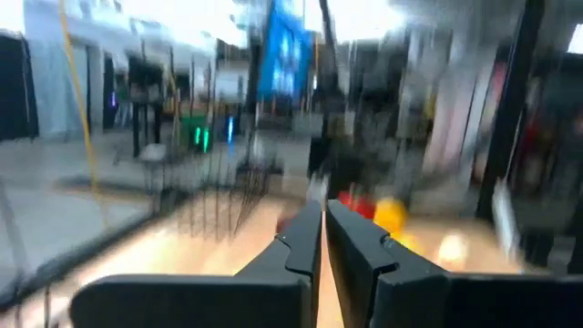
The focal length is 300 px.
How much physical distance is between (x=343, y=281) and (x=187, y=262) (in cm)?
44.4

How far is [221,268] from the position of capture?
46.5cm

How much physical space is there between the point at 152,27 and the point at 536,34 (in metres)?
4.822

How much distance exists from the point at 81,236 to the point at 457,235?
2544 millimetres

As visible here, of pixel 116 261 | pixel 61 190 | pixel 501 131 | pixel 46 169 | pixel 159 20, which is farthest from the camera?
pixel 159 20

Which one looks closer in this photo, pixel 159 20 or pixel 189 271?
pixel 189 271

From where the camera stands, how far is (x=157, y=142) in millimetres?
4843

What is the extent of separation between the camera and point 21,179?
3283 mm

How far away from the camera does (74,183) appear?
333.9cm

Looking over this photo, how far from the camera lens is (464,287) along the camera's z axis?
34 millimetres

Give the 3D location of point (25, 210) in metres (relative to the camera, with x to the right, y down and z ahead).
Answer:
(-2.337, 0.379, 2.541)

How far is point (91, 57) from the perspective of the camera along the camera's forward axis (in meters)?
4.690

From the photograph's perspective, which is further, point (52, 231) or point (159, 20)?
point (159, 20)

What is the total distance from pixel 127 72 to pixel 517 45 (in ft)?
16.502

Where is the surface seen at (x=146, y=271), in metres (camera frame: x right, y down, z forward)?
(-0.220, 0.154, 0.437)

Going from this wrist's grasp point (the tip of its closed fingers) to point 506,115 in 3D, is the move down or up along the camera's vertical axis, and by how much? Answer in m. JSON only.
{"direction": "up", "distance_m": 0.138}

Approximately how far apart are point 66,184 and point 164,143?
1729 mm

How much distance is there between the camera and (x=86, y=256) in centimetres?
43.8

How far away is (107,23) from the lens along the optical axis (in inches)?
168.20

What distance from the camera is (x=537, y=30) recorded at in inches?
25.04

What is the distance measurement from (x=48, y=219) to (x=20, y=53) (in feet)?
12.328

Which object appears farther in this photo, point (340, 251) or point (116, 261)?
point (116, 261)

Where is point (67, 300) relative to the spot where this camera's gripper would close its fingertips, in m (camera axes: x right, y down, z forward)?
(-0.290, 0.145, 0.252)

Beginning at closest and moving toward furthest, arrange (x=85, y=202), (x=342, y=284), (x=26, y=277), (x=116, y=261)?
(x=342, y=284) → (x=26, y=277) → (x=116, y=261) → (x=85, y=202)

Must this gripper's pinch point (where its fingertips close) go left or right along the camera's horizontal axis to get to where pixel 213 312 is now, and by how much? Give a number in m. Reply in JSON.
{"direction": "left", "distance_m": 0.020}

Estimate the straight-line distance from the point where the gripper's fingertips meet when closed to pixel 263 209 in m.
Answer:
0.636

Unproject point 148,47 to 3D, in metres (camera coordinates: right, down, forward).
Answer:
(-2.158, -1.782, 4.369)
